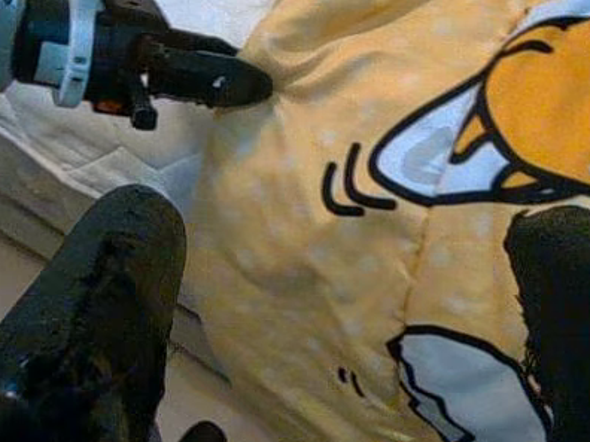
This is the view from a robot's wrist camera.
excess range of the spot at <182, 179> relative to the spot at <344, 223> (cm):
9.9
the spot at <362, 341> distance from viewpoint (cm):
35.2
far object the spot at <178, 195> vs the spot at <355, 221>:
spot at <178, 195>
